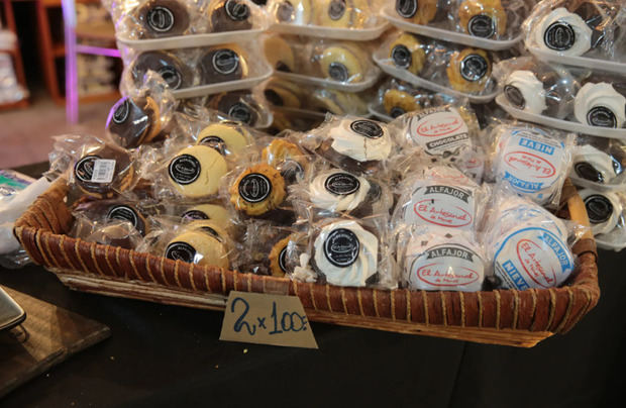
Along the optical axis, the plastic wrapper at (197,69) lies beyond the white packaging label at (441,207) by 21 cm.
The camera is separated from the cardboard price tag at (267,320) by 72 cm.
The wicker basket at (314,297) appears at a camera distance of 71 cm.
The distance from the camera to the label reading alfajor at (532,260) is 74 cm.
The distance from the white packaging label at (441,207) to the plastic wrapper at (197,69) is 38 cm.
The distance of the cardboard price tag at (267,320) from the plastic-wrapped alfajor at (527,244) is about 25 cm.
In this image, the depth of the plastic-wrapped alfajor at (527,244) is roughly 75 cm.
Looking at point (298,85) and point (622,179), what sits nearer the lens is point (622,179).
